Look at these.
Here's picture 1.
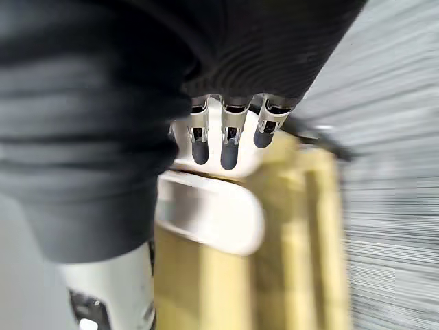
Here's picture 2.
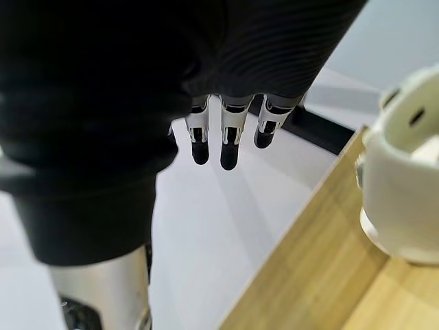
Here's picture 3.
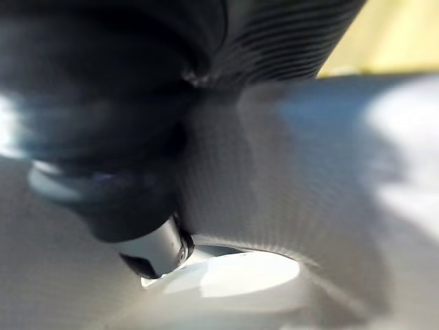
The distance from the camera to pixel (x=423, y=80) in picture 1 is 47.6 cm.
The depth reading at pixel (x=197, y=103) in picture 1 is 10.1 cm.
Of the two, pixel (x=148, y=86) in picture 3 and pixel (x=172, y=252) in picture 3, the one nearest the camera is pixel (x=148, y=86) in picture 3.
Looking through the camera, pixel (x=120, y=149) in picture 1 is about 5.0 cm away.
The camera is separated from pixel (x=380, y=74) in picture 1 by 54.5 cm.
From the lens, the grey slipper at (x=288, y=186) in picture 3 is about 5.2 cm away.
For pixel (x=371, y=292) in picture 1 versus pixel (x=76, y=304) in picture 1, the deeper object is pixel (x=371, y=292) in picture 1.
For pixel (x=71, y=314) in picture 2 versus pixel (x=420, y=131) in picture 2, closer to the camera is pixel (x=71, y=314) in picture 2.
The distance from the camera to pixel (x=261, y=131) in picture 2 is 14.7 cm.
